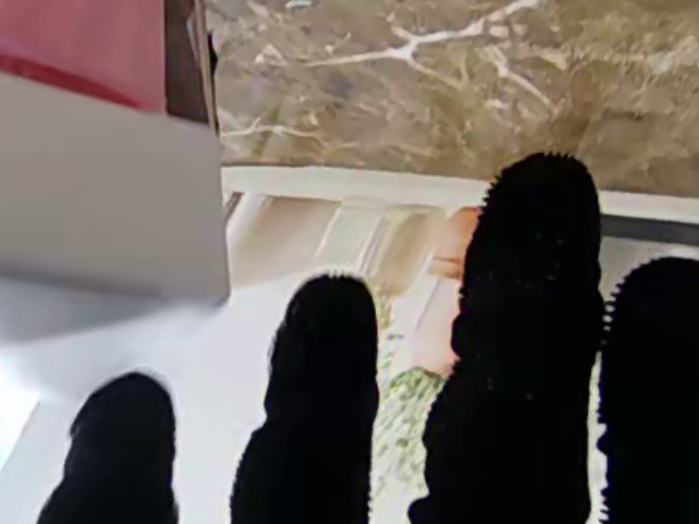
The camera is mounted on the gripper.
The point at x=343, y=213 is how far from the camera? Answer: 88.5cm
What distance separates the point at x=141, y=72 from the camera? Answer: 13.8cm
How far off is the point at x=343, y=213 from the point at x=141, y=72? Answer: 74.7cm
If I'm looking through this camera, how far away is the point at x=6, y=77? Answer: 11.5cm
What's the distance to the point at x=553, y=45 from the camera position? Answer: 45.0cm
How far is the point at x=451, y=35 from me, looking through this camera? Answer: 47.5cm
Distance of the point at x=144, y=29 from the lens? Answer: 14.1cm
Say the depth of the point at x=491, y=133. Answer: 57.9cm
